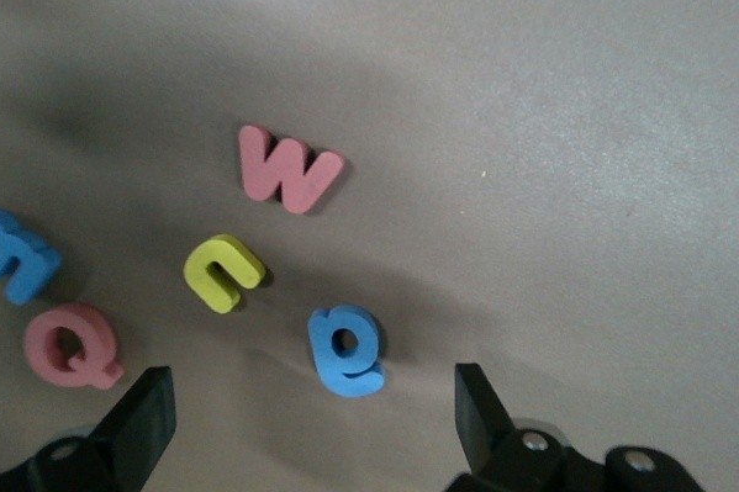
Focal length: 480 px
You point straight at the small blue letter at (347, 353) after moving 11 mm right and 2 mm up.
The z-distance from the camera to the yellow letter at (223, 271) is 178 mm.
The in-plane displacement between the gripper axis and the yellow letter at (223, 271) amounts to 35 mm left and 30 mm up.
